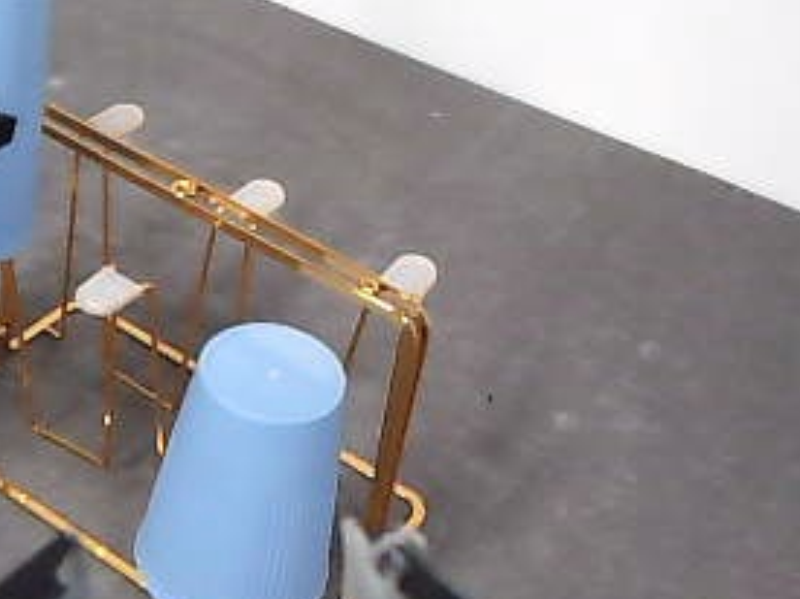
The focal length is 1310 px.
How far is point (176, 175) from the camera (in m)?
0.517
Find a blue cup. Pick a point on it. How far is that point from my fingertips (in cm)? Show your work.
Where the fingertips would meet: at (240, 565), depth ≈ 13.4 cm
Blue cup: at (234, 536), depth ≈ 49.7 cm
Ahead = object depth − fingertip depth = 49.7 − 13.4 = 36.3 cm
Right of the fingertips ≈ -0.3 cm
Down from the fingertips ≈ 5.9 cm
Distance = √(ahead² + right² + down²) = √(36.3² + (-0.3)² + 5.9²) = 36.8 cm
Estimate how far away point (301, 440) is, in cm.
47.4
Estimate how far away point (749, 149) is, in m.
0.847
